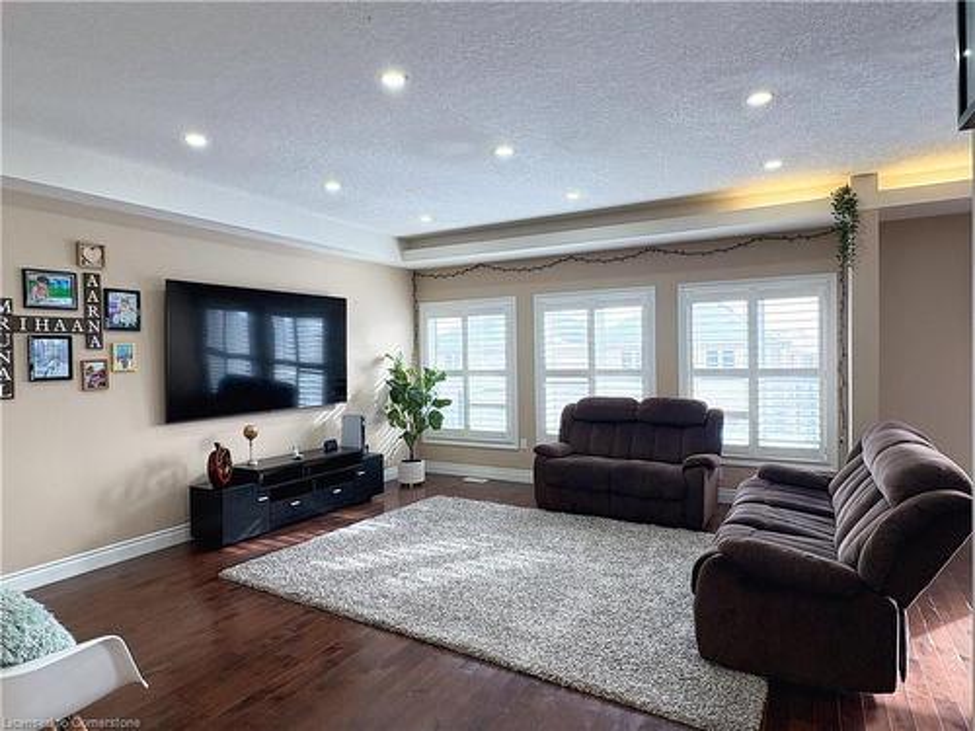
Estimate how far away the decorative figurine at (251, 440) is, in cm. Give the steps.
Edges: (250, 423), (250, 465)
Real size ≈ 35.6 cm
Size in pixels = 465 - 423 = 42 px
Focal length ≈ 580 px
Depth = focal length × real size / size in pixels = 580 × 35.6 / 42 = 491.6 cm
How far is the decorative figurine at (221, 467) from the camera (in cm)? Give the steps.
Edges: (218, 442), (218, 487)
Real size ≈ 35.6 cm
Size in pixels = 487 - 442 = 45 px
Depth = focal length × real size / size in pixels = 580 × 35.6 / 45 = 458.8 cm
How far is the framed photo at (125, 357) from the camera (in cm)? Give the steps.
Edges: (124, 342), (124, 372)
Real size ≈ 22.3 cm
Size in pixels = 372 - 342 = 30 px
Depth = focal length × real size / size in pixels = 580 × 22.3 / 30 = 431.1 cm
